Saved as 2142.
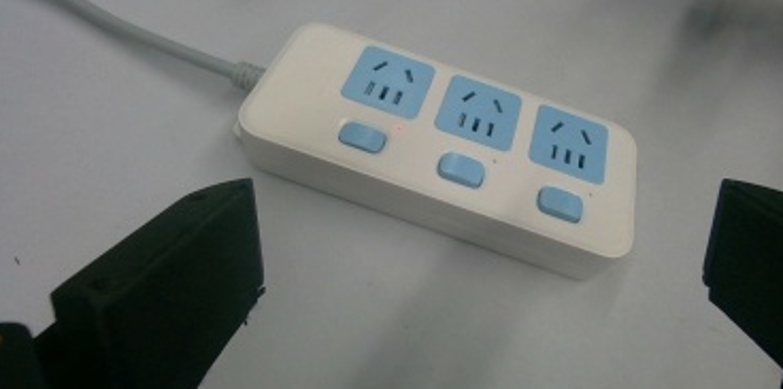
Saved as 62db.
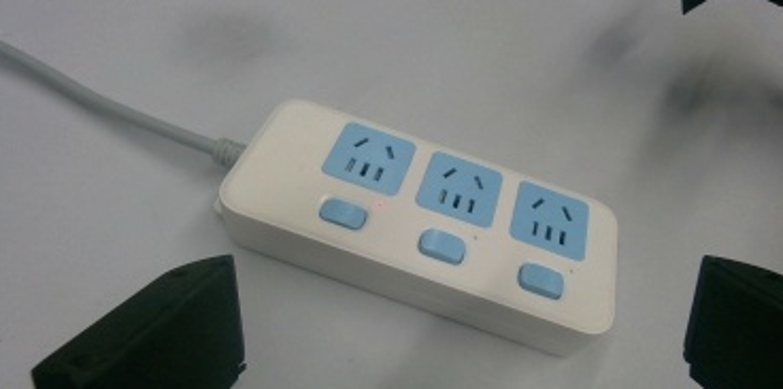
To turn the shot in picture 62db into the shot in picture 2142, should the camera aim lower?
yes
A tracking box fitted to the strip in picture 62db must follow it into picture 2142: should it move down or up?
up
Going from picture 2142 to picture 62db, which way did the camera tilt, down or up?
up
